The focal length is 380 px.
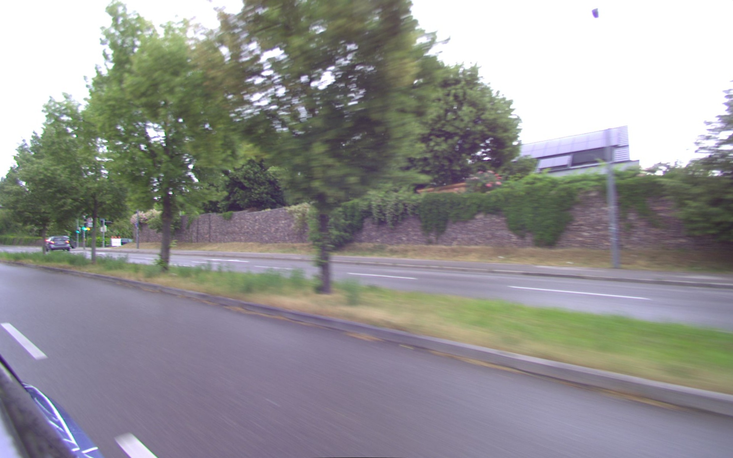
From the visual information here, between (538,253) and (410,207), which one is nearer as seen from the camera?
(538,253)

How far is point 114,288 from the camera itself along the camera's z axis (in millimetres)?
11018

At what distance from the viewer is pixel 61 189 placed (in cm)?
1634

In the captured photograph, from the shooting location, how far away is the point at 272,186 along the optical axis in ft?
123

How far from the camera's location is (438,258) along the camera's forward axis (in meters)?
20.6

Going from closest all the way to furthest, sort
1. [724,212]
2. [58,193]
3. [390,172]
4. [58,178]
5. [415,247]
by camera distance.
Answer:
[390,172]
[724,212]
[58,178]
[58,193]
[415,247]

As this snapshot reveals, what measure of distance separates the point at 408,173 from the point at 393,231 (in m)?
17.2

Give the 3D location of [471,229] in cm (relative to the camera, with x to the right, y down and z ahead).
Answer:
(611, 9, 2107)

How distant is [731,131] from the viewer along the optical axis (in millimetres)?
13304

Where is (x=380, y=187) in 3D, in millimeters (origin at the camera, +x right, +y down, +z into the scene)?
(382, -789, 7598)

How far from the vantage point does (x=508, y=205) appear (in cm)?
1955

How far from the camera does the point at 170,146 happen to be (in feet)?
44.5

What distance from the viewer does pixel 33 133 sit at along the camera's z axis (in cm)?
2261

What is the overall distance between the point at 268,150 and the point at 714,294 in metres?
10.6

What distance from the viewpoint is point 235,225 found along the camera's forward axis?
3551 cm

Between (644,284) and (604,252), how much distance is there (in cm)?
636

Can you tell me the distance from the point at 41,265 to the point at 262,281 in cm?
1683

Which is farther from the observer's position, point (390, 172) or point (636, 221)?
point (636, 221)

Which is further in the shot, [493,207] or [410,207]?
[410,207]

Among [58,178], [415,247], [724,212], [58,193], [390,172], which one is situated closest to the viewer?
[390,172]

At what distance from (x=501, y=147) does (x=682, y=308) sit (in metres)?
18.3

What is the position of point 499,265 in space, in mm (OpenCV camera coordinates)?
(5946, 1569, 16311)

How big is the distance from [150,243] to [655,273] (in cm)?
4671
